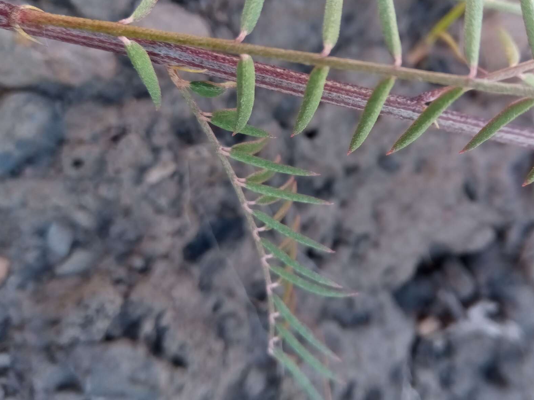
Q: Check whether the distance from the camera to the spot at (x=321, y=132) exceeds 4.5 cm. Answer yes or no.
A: Yes
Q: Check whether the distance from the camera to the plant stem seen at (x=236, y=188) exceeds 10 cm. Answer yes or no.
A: No
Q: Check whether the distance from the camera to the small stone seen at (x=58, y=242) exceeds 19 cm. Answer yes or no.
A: No
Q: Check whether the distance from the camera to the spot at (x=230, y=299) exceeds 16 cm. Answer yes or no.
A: No
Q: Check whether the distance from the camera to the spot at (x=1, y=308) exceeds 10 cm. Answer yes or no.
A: No
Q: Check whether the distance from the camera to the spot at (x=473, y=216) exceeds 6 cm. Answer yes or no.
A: Yes
